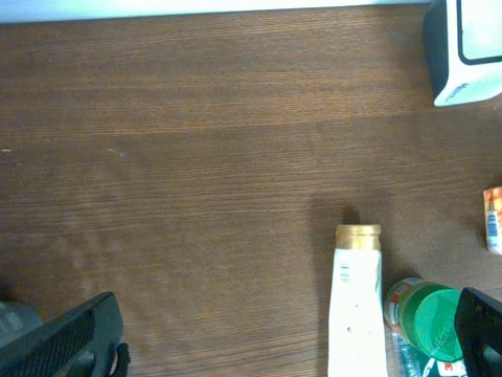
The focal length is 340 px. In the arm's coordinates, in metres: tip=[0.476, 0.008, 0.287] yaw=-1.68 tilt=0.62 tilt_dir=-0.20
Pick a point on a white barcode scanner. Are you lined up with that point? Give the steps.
White barcode scanner: pixel (474, 27)
Where the gripper would land, going straight down: (272, 259)
Offset right in the image ~ 0.209 m
Offset up in the image ~ 0.245 m
Image right, in the arm's axes = (cos(yaw), sin(yaw)) = (cos(-1.68), sin(-1.68)) = (-0.109, -0.994)
Image up, in the arm's axes = (-sin(yaw), cos(yaw)) = (0.994, -0.109)
Move = offset right * image right + offset up * image up = 0.209 * (-0.109, -0.994) + 0.245 * (0.994, -0.109) = (0.221, -0.234) m
Goal = tip + move = (0.476, 0.008) + (0.221, -0.234) = (0.697, -0.226) m
Length of the move = sqrt(0.221**2 + (-0.234)**2) = 0.322 m
Lined up (within 0.02 m)? 0.322 >= 0.02, so no
